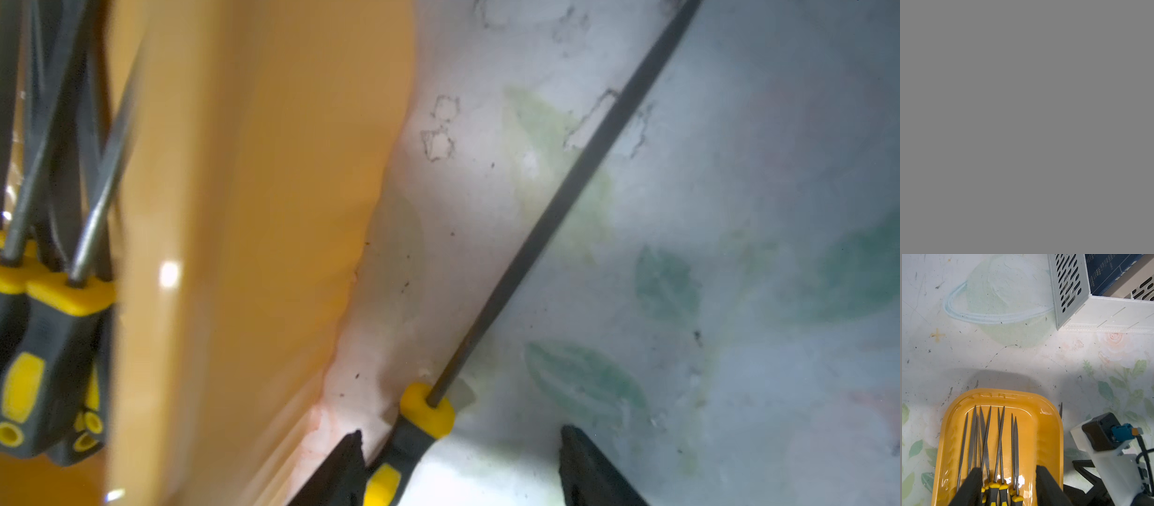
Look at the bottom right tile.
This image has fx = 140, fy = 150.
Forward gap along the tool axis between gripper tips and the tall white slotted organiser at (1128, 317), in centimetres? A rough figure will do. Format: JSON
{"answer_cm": 24}
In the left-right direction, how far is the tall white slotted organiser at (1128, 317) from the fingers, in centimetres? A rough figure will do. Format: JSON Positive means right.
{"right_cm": 23}
